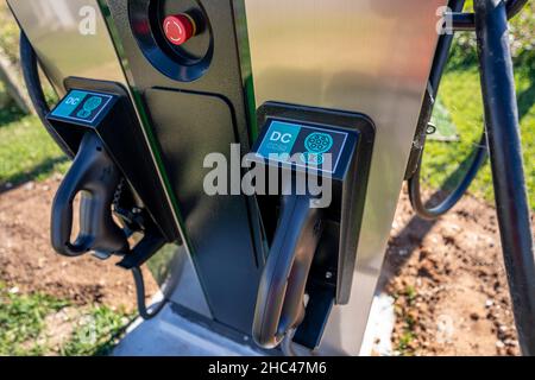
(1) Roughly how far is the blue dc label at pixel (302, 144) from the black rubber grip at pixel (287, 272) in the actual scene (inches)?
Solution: 6.6 inches.
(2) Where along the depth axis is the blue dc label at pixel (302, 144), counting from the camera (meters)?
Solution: 0.707 meters.
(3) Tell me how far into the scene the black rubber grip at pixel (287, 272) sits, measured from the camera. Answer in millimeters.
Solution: 699 millimeters.
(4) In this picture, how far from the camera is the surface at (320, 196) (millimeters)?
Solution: 715 millimeters.
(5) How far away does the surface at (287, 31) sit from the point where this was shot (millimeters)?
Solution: 699 millimeters.
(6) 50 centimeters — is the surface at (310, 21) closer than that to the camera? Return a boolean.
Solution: False
